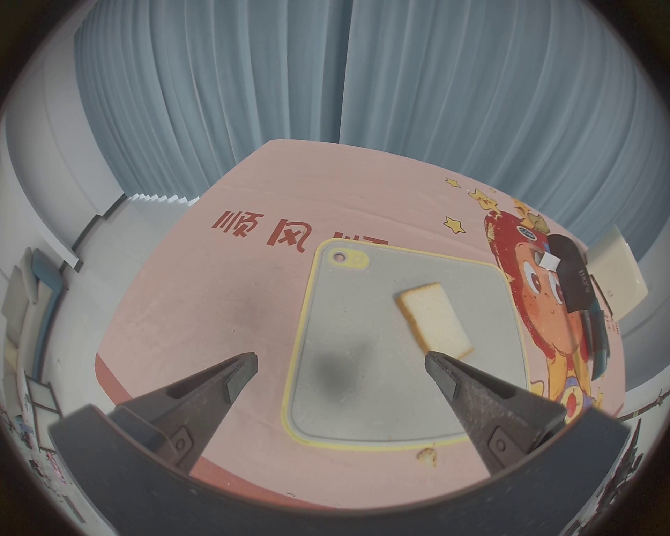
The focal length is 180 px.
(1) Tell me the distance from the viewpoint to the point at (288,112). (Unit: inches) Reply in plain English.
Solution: Measured from the camera, the point at (288,112) is 28.2 inches away.
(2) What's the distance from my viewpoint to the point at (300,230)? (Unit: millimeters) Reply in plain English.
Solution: Measured from the camera, the point at (300,230) is 224 millimeters away.
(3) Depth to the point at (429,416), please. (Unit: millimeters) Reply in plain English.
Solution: The camera is separated from the point at (429,416) by 114 millimeters.
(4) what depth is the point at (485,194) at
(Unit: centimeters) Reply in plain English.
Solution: The point at (485,194) sits 33.2 centimeters from the camera.
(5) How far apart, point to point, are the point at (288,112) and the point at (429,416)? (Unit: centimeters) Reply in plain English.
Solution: The point at (288,112) and the point at (429,416) sit about 111.9 centimeters from each other.
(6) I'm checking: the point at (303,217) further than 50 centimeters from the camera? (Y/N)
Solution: N.
